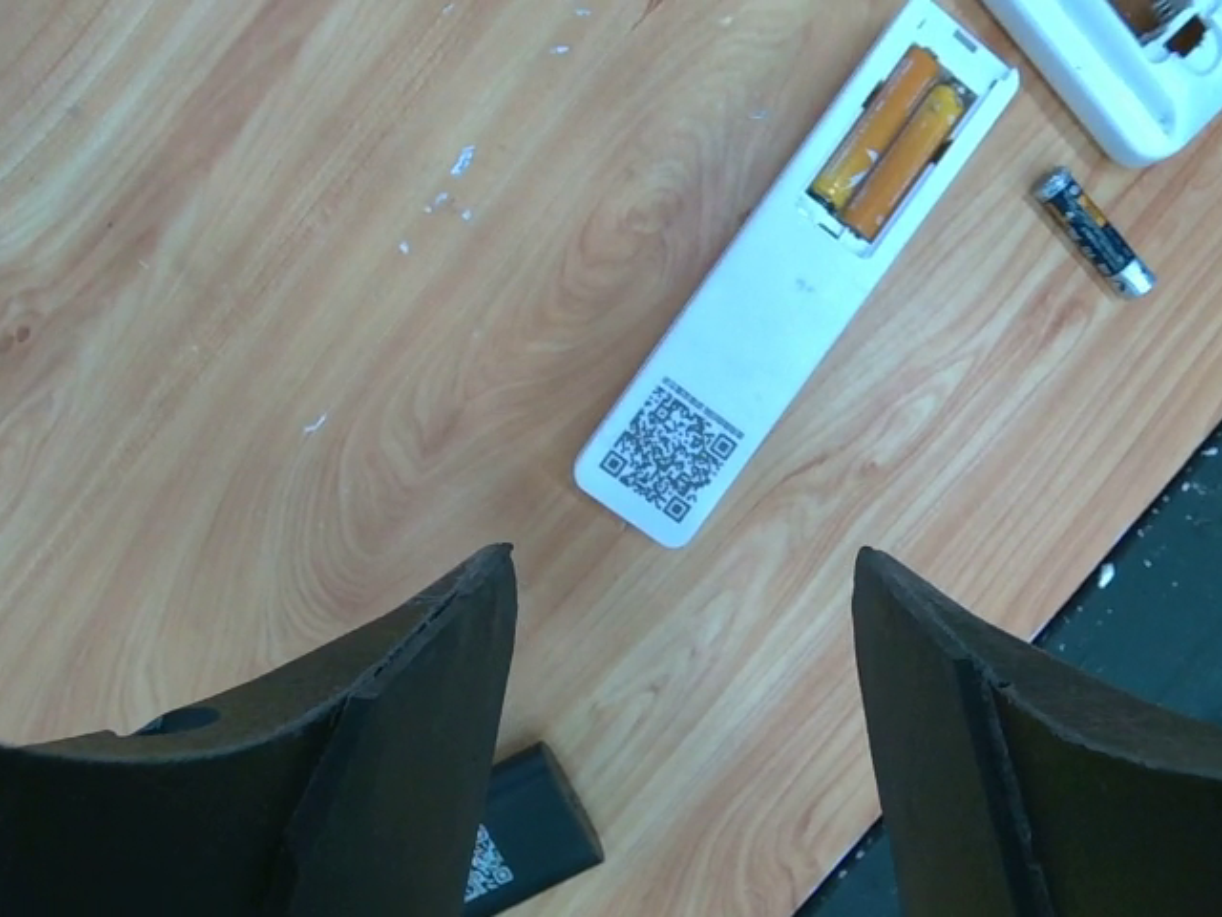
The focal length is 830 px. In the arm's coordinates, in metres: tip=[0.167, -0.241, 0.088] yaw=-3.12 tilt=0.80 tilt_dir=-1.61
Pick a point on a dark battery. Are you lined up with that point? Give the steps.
Dark battery: pixel (1060, 195)
Going straight down, the gripper lands at: (666, 513)
Error right in the picture: about 0.106 m
Error up in the picture: about 0.085 m
Picture right, in the arm's axes = (cos(yaw), sin(yaw)) = (cos(-3.12), sin(-3.12)) = (-1.000, -0.022)
Picture up, in the arm's axes = (-sin(yaw), cos(yaw)) = (0.022, -1.000)
Move = error right * picture right + error up * picture up = 0.106 * (-1.000, -0.022) + 0.085 * (0.022, -1.000) = (-0.104, -0.087) m
Goal = tip + move = (0.167, -0.241) + (-0.104, -0.087) = (0.063, -0.328) m
Distance to move = sqrt((-0.104)^2 + (-0.087)^2) = 0.136 m
Lined up (within 0.02 m)? 0.136 >= 0.02, so no
